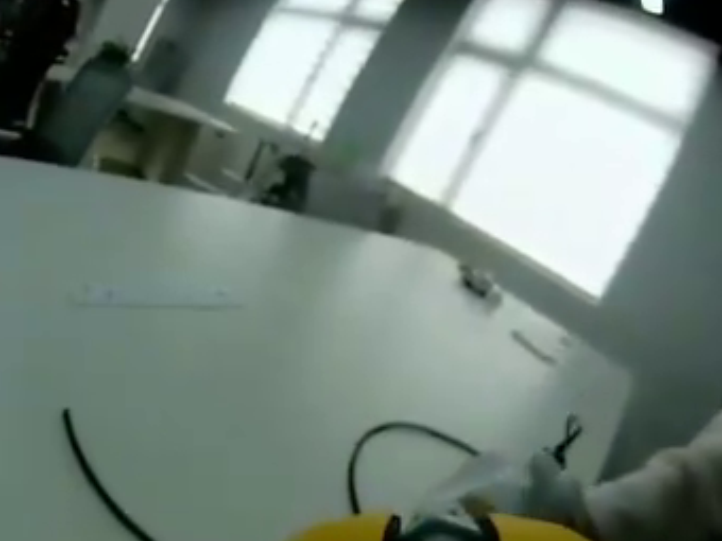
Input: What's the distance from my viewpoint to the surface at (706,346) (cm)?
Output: 173.3
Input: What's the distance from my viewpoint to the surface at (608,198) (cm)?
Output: 215.2
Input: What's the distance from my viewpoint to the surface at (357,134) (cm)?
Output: 315.7
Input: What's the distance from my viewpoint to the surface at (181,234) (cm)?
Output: 85.3
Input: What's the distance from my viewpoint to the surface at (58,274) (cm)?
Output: 50.6
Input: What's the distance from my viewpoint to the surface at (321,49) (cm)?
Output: 345.4
